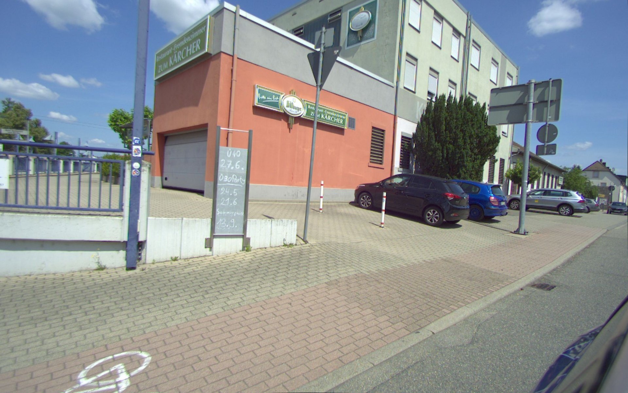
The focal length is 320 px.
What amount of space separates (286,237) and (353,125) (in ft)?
27.5

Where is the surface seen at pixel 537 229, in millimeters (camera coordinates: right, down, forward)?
(7911, 1214, 11255)

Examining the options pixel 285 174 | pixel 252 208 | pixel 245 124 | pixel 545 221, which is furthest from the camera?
pixel 545 221

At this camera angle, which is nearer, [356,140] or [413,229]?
[413,229]

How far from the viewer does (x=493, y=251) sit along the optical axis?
293 inches

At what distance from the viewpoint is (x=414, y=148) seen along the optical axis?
51.5 ft

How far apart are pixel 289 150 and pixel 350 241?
16.8 ft

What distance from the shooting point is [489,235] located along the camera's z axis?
954 cm

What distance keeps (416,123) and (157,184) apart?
1232 centimetres

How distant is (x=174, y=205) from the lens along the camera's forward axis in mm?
7911

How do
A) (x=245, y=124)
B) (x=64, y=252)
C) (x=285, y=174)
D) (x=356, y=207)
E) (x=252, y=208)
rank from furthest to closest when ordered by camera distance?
(x=356, y=207)
(x=285, y=174)
(x=245, y=124)
(x=252, y=208)
(x=64, y=252)

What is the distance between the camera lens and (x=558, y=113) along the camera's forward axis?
1002 centimetres

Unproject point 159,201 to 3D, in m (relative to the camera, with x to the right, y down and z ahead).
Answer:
(-3.88, 0.21, 8.38)

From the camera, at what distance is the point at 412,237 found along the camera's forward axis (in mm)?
7889

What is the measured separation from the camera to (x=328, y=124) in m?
12.1

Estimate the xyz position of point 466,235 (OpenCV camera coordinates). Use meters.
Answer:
(4.32, 1.14, 8.96)

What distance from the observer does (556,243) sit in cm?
884

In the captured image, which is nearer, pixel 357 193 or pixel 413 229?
pixel 413 229

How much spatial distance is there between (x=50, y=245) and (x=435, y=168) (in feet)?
46.8

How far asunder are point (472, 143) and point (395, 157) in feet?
11.6

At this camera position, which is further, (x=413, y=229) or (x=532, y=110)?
(x=532, y=110)

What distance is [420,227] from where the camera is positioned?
9.41 m

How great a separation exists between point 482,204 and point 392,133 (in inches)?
197
